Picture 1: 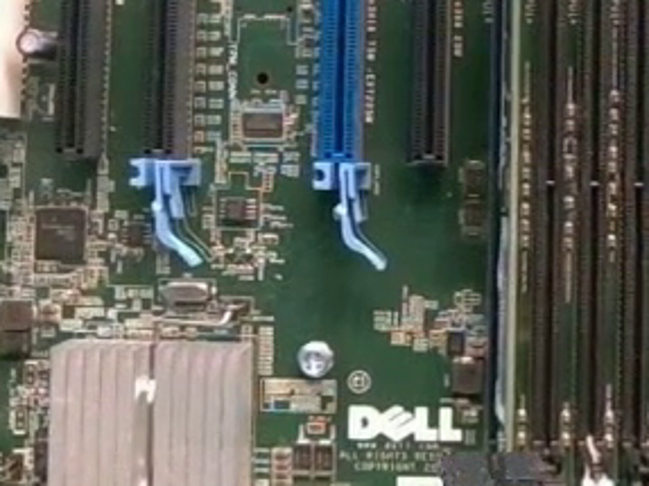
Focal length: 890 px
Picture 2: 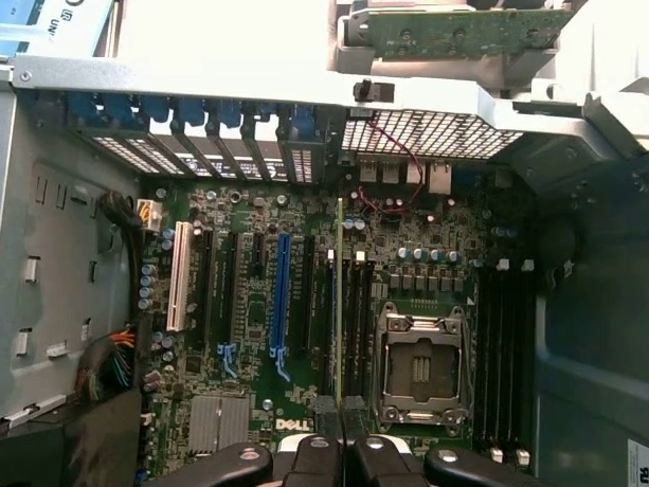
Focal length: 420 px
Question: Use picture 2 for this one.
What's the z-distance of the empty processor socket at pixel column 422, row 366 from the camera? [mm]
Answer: Somewhere near 332 mm.

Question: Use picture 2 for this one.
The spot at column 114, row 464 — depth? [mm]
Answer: Roughly 264 mm.

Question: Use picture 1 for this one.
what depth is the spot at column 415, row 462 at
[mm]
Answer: Depth: 216 mm.

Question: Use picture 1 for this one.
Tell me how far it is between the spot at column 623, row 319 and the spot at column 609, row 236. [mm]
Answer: Around 20 mm, point to point.

